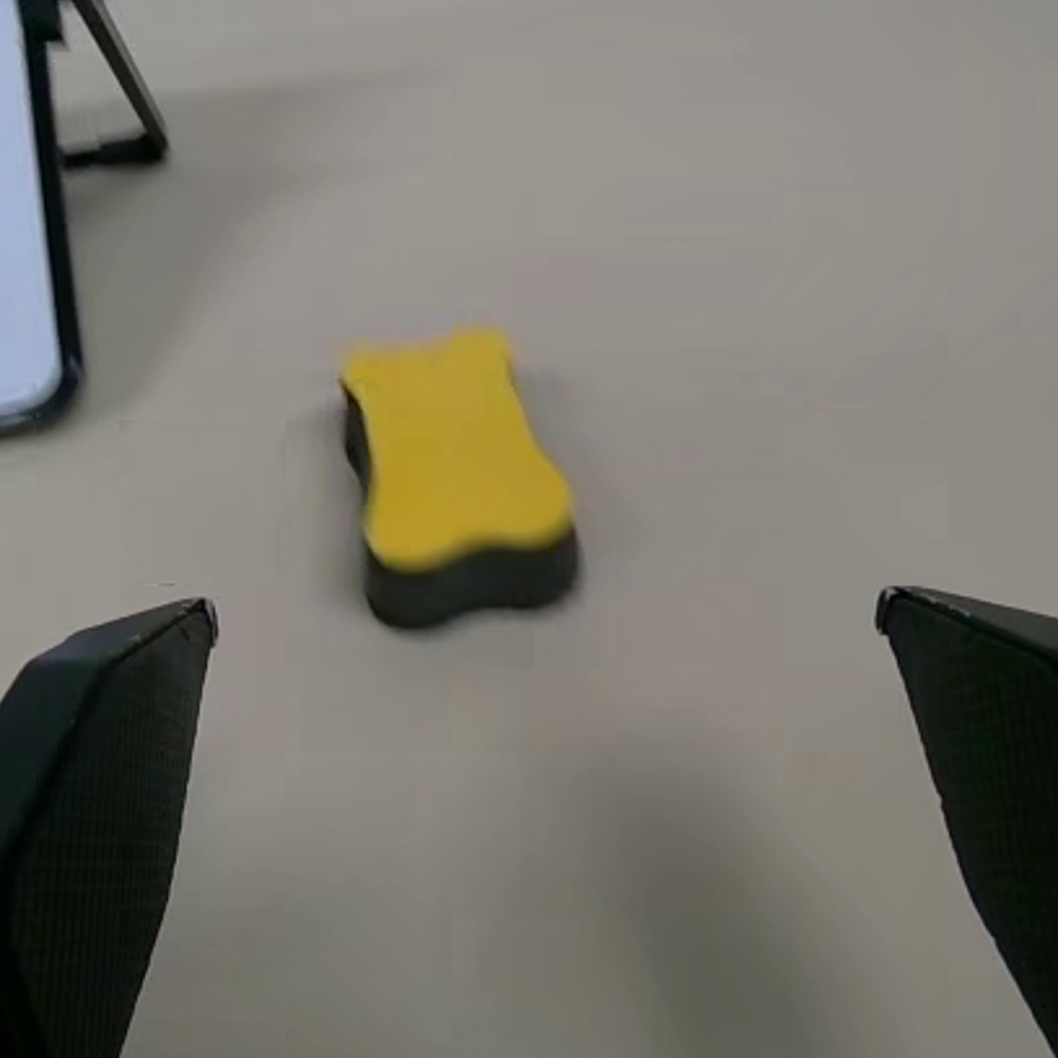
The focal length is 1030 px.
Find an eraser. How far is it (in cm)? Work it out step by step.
Position in the image: (470, 530)
Endpoints: (365, 490), (550, 464)
Apparent size = sqrt((550 - 365)^2 + (490 - 464)^2) = 187 px
True size: about 3.3 cm
Depth = focal length * true size / apparent size = 1030 * 3.3 / 187 = 18.2 cm
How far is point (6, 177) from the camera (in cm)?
24.6
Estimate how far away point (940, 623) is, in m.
0.091
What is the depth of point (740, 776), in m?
0.147
